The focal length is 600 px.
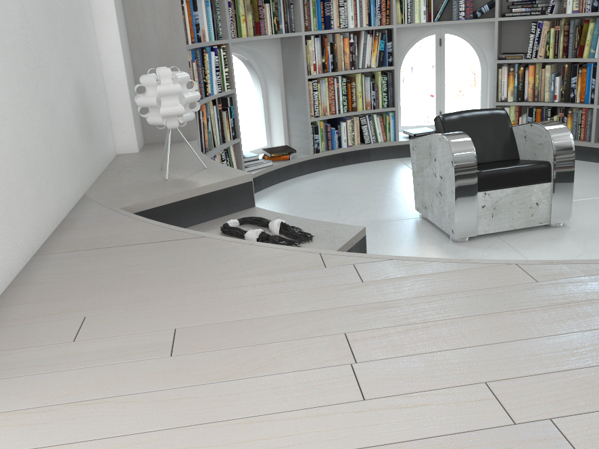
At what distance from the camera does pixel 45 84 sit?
2.40m

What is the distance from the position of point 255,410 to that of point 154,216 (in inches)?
64.7

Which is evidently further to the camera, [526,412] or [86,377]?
[86,377]

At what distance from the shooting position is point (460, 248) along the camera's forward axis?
363cm

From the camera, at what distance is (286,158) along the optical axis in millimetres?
5431

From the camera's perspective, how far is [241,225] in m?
2.74

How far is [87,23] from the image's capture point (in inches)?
127

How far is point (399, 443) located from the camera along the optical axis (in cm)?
103

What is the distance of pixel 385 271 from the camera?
1714 mm

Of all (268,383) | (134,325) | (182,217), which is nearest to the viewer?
(268,383)

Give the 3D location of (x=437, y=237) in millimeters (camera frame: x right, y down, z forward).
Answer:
(888, 83, 3841)

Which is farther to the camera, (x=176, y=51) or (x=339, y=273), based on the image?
(x=176, y=51)

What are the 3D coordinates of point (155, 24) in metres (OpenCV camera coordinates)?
(-0.88, -1.23, 3.68)

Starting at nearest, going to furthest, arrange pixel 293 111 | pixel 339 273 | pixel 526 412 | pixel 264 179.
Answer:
pixel 526 412, pixel 339 273, pixel 264 179, pixel 293 111

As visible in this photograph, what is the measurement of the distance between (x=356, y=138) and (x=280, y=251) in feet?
13.3

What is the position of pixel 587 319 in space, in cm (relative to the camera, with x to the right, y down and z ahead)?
(67, 22, 137)

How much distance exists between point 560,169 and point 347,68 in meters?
2.51

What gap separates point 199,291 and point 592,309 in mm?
1018

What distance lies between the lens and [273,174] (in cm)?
533

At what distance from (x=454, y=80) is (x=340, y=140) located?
1060 inches

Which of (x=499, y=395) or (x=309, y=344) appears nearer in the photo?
(x=499, y=395)

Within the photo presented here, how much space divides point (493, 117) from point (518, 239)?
3.05ft

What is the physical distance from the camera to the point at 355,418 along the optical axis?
111 centimetres
